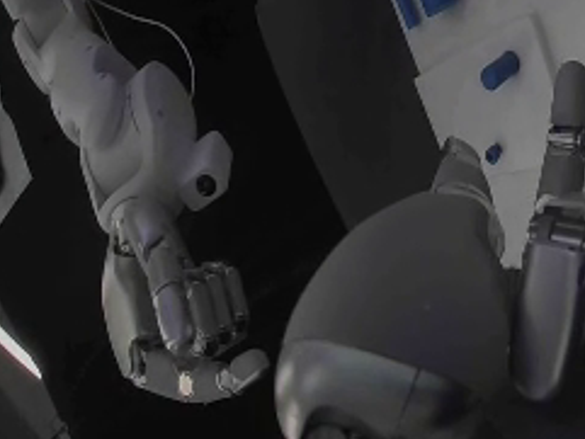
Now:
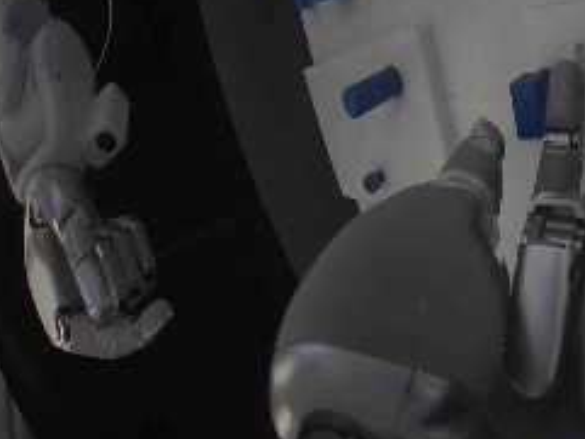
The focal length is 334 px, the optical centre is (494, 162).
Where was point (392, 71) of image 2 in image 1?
[509, 54]
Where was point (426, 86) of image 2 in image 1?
[541, 58]
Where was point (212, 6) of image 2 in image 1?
[289, 56]
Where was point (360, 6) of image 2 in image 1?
[471, 11]
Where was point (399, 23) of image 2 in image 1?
[509, 18]
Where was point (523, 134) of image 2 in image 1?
out of view
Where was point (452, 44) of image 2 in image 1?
[558, 24]
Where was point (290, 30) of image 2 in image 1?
[389, 53]
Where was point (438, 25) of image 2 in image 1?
[545, 12]
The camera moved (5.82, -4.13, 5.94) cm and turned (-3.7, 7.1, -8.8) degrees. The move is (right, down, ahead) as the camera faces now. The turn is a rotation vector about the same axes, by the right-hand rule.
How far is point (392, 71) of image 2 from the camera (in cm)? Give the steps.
In image 1: (509, 54)
Lens distortion: too large to triangulate
Estimated depth: about 20.2 cm
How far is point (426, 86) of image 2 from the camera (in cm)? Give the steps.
In image 1: (541, 58)
Lens distortion: too large to triangulate
Estimated depth: about 19.8 cm
